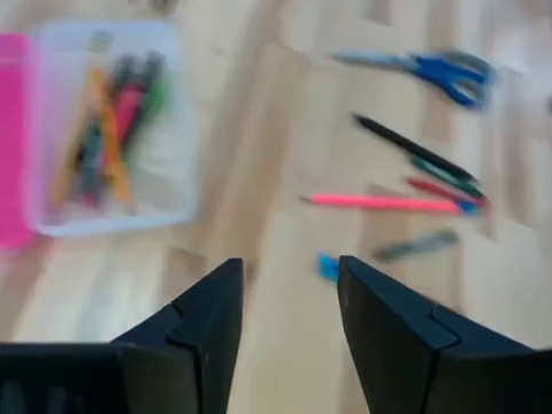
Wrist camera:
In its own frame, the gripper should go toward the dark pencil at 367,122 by 4 inches right and 0 inches up.
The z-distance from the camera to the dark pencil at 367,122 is 16 inches.
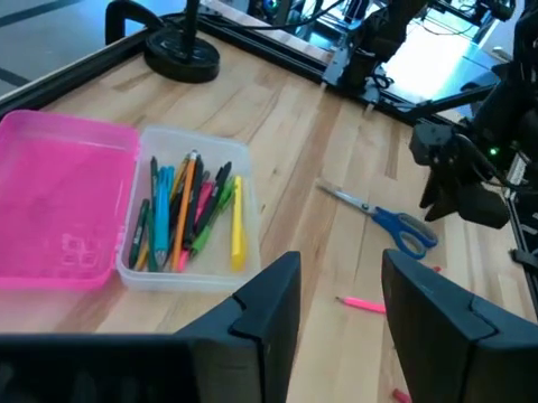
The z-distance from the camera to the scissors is 21 inches.
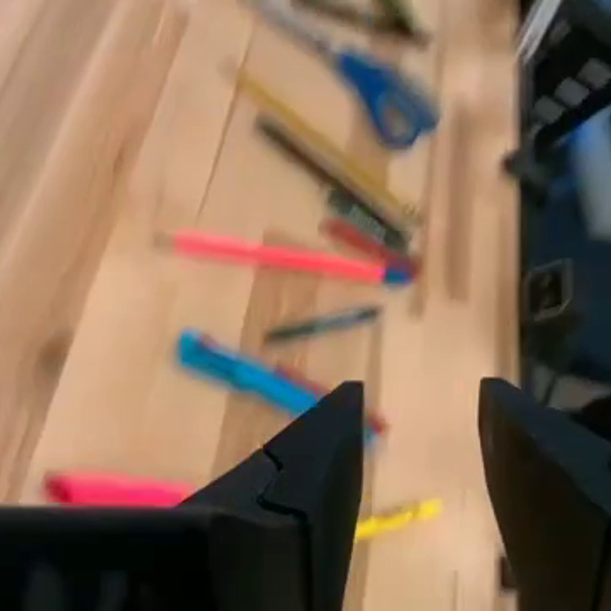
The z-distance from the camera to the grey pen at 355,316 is 15 inches.
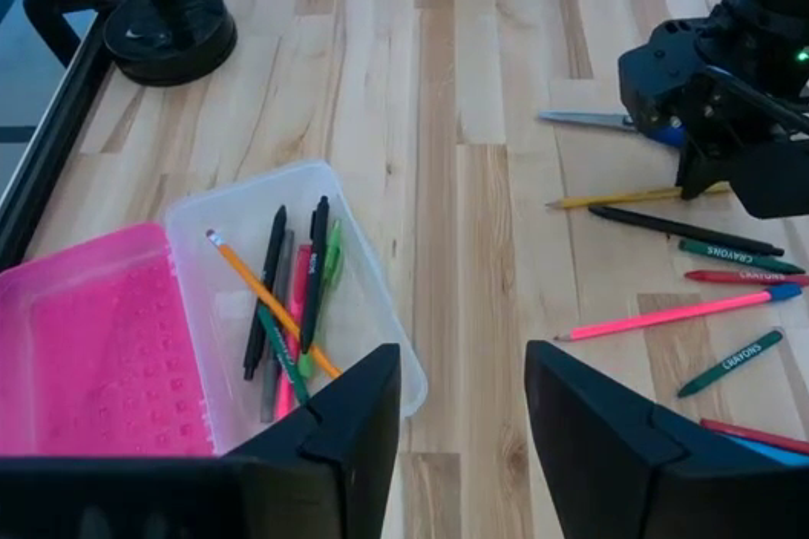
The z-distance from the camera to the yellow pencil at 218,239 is 15 inches.
